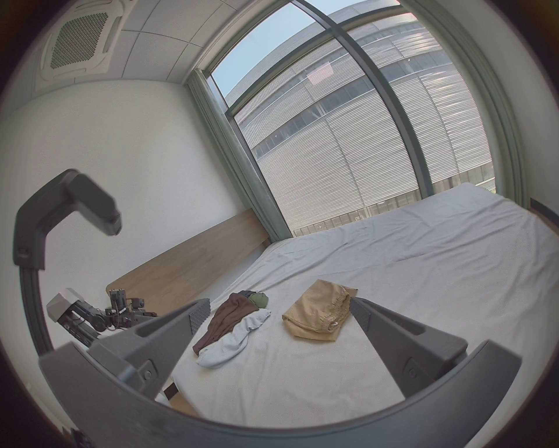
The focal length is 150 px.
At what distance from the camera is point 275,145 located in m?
1.458

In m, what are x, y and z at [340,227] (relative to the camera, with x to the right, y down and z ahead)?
(0.525, 0.027, 1.222)

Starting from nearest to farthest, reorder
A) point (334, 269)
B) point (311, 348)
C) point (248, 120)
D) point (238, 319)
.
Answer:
point (311, 348) < point (238, 319) < point (334, 269) < point (248, 120)

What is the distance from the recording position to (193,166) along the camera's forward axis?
4.377 ft

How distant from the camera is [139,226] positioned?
83.7cm

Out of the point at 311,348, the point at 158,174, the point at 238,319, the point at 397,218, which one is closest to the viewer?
the point at 311,348

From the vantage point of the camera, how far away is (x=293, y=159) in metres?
1.421

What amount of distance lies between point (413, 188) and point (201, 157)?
2.037 m

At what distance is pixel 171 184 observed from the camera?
1.113m

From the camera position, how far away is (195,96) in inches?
55.00

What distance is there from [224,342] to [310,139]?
5.153ft

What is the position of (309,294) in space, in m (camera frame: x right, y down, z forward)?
(0.134, 0.305, 0.618)

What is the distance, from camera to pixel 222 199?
1.512 metres

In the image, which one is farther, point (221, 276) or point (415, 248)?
point (221, 276)

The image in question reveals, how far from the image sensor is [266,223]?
5.463 feet

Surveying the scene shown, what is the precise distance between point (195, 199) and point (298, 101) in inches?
52.51

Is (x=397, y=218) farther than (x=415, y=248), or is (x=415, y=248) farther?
(x=397, y=218)

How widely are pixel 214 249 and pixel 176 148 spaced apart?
3.467 ft

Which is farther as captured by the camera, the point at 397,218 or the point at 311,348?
the point at 397,218

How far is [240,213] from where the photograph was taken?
1.549 metres

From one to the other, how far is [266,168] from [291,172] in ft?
0.965

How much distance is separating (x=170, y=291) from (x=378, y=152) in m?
1.884

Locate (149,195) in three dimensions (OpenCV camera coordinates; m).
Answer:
(-1.005, -0.220, 0.943)
